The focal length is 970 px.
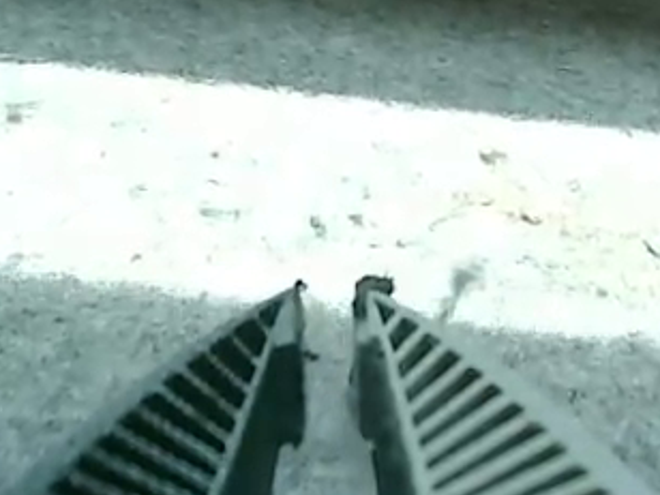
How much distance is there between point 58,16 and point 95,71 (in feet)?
0.113

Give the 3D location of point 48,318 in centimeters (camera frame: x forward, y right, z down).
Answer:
(25.8, -7.4, 1.8)

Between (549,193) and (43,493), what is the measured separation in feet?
0.855

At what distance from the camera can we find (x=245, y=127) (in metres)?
0.324

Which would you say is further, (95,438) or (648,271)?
(648,271)

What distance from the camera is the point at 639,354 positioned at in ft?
0.937

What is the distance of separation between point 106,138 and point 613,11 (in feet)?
0.789

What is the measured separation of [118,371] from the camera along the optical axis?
0.251m

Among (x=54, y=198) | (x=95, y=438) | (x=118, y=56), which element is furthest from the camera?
(x=118, y=56)

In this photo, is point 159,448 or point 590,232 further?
point 590,232

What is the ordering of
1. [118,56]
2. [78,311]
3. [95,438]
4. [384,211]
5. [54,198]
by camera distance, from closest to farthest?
[95,438]
[78,311]
[54,198]
[384,211]
[118,56]

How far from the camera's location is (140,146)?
1.011 feet

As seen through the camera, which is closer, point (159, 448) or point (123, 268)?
point (159, 448)

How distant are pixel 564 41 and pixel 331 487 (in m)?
0.235

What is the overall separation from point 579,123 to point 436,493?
289 mm

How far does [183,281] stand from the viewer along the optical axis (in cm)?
27.4

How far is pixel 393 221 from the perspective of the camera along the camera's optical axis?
30.5 centimetres

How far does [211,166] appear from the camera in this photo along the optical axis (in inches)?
12.13

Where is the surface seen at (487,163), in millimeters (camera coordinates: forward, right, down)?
(333, 55, -29)

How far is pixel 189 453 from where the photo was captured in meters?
0.101

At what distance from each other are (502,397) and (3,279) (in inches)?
7.55

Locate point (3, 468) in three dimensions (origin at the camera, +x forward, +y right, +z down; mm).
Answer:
(229, -74, 50)

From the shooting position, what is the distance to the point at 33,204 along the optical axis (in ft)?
0.932
